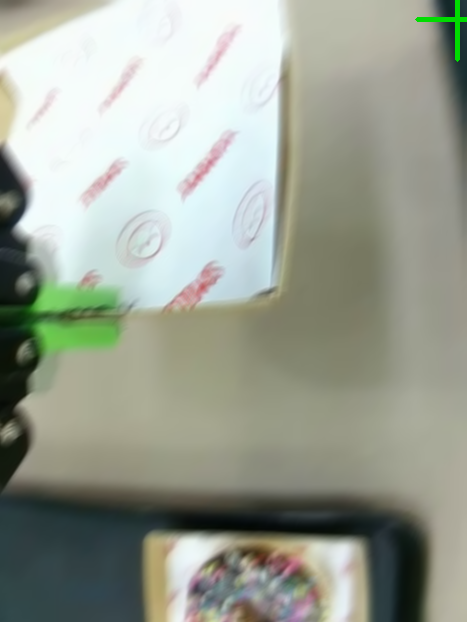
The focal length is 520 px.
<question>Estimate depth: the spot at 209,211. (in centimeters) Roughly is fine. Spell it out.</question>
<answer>fifteen centimetres</answer>
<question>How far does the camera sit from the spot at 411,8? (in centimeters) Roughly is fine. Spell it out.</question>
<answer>thirty-five centimetres</answer>
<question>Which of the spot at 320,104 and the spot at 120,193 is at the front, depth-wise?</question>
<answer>the spot at 120,193</answer>
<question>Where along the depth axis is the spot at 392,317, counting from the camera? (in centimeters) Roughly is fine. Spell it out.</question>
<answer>thirty-three centimetres</answer>
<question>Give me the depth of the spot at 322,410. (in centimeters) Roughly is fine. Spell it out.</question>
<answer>thirty-three centimetres</answer>
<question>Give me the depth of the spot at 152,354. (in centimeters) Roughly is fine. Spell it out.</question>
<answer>thirty-seven centimetres</answer>
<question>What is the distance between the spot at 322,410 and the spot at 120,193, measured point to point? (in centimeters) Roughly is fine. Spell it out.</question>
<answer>twenty-three centimetres</answer>
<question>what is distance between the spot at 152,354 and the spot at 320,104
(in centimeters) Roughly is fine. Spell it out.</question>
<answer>twenty-two centimetres</answer>
